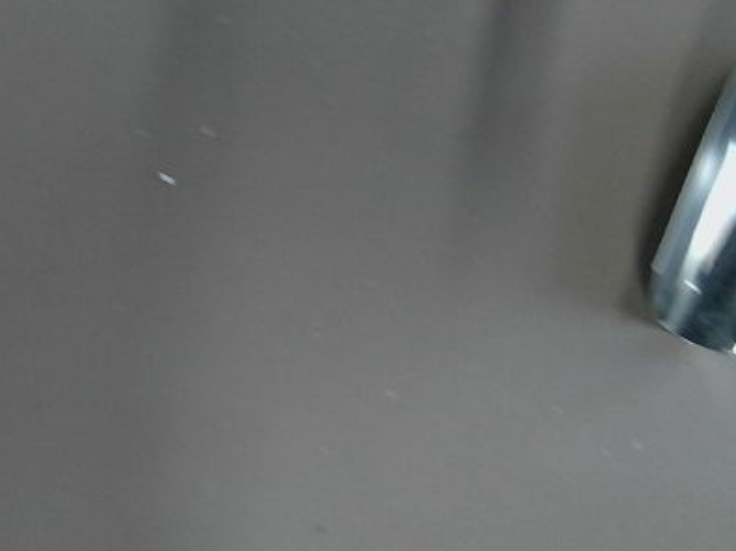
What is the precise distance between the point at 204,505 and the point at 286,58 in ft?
0.560

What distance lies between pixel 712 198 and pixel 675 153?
0.095 ft

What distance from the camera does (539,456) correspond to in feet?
1.109

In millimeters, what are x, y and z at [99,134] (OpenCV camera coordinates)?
(-99, -52, 315)

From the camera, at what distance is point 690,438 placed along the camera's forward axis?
0.346m

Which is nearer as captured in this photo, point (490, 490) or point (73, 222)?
point (73, 222)

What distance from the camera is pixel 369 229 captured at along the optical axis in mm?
329

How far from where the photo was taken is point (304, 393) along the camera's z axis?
12.81 inches

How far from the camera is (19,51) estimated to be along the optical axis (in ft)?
1.022

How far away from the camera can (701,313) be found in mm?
335

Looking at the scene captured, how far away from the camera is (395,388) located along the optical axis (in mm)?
330

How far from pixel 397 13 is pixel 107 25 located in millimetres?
108

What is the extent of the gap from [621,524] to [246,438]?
152mm

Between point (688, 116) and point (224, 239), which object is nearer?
point (224, 239)

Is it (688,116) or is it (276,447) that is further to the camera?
(688,116)

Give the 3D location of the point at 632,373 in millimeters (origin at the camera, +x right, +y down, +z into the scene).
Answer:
(104, 39, 343)

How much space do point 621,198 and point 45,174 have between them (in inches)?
8.63

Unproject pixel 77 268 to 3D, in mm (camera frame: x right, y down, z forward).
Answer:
(-107, -2, 314)

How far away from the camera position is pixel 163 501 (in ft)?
1.044

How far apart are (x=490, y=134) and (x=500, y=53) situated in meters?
0.032

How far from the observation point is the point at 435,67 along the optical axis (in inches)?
13.06
